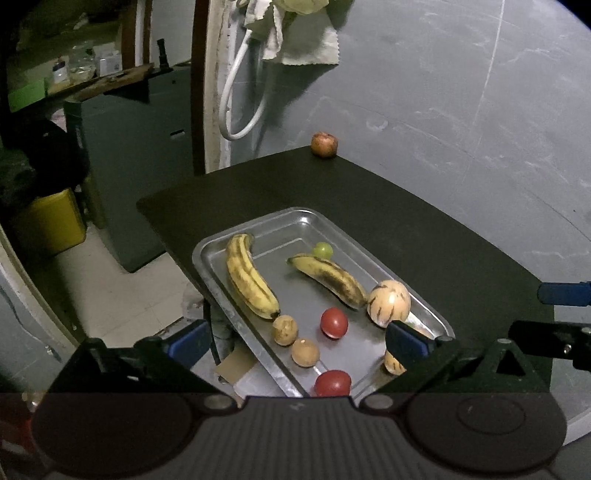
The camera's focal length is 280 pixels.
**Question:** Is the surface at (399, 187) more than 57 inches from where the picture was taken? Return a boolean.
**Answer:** false

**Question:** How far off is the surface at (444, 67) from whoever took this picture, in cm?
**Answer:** 38.0 centimeters or so.

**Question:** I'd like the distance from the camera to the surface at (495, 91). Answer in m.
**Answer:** 0.337 meters.

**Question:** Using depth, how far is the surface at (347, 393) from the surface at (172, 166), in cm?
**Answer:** ~117.9 centimeters

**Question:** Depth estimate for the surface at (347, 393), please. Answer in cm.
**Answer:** The surface at (347, 393) sits about 21.8 centimeters away.

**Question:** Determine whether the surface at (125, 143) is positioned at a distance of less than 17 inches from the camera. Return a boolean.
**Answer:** false

